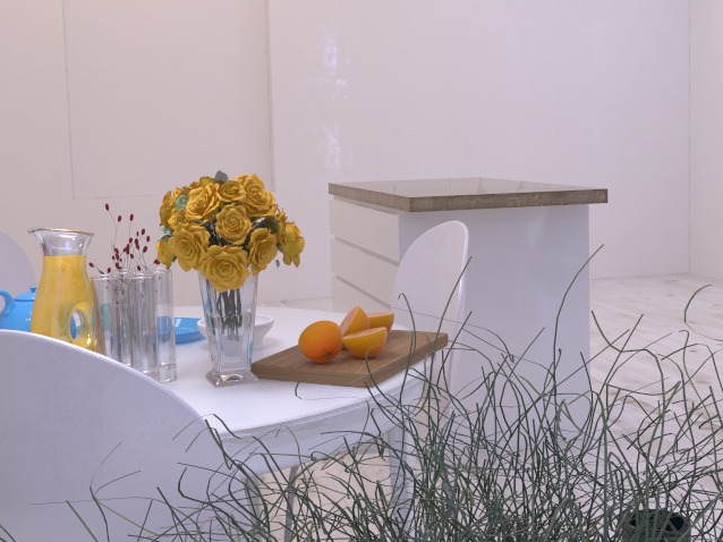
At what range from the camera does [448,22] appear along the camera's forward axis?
6.49 meters

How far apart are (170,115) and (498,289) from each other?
3598mm

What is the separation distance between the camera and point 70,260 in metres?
1.62

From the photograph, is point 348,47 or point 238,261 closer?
point 238,261

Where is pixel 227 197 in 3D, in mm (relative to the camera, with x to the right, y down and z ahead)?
(-211, -115, 1582)

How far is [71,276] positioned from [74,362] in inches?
26.8

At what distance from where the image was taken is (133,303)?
5.27 ft

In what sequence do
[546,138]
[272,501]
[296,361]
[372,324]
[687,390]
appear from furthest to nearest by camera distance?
[546,138]
[687,390]
[272,501]
[372,324]
[296,361]

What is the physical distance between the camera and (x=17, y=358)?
1.01 m

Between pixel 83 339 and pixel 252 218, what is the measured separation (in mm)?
341

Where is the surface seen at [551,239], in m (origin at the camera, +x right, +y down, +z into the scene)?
(0.62, -0.10, 3.27)

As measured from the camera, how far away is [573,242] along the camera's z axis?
3290 mm

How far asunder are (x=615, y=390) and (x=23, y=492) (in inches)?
128

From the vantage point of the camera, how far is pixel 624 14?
6.79 m

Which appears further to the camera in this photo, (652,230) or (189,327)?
(652,230)

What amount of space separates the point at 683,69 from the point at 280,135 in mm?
2890

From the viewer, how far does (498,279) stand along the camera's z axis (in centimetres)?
324

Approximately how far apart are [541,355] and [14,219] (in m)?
3.82

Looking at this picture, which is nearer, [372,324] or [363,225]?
[372,324]

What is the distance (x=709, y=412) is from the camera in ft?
12.0

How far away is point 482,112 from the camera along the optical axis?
6623 mm

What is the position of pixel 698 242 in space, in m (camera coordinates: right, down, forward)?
(2.36, -0.20, 7.00)

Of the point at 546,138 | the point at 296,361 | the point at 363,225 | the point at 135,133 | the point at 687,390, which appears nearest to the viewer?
the point at 296,361
